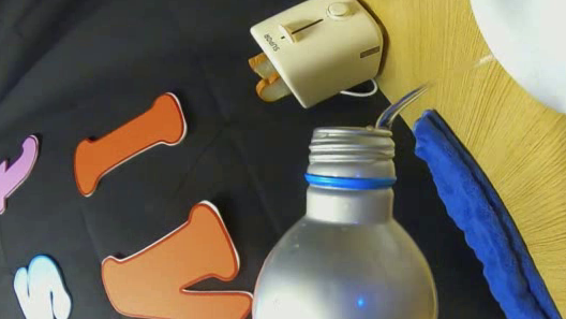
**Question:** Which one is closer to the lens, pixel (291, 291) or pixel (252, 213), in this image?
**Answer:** pixel (291, 291)

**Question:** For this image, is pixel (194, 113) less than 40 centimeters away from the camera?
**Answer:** no

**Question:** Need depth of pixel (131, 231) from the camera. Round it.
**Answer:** 62 centimeters

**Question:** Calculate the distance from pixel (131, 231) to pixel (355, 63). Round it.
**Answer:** 53 centimeters

